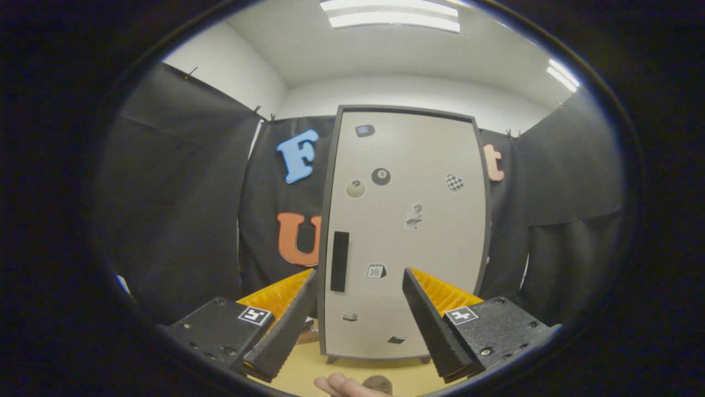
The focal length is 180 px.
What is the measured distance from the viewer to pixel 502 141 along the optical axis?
76.2 cm

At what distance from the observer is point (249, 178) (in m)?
1.028

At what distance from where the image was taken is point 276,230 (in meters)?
0.949

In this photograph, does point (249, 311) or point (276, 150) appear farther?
point (276, 150)

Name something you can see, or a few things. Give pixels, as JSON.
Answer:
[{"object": "pale floor", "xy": [308, 372]}, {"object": "shoe cabinet", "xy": [405, 231]}, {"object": "dark vertical handle", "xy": [339, 261]}]

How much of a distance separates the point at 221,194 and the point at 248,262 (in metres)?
0.539

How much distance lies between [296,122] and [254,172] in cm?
50.1

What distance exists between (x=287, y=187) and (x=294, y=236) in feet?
1.077

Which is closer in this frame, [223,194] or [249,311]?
[249,311]

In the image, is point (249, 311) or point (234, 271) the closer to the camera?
point (249, 311)

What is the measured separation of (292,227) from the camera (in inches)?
36.28

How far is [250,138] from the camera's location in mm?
1056

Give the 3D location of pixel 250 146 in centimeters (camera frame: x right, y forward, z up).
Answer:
(-79.0, 107.4, 45.7)

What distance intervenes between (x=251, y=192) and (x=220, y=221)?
0.318 meters

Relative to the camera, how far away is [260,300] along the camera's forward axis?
0.080 m

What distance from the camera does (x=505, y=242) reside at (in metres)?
0.739

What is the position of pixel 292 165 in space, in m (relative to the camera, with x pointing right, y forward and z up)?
(-0.402, 1.020, 0.245)

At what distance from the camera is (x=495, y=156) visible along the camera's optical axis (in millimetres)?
818
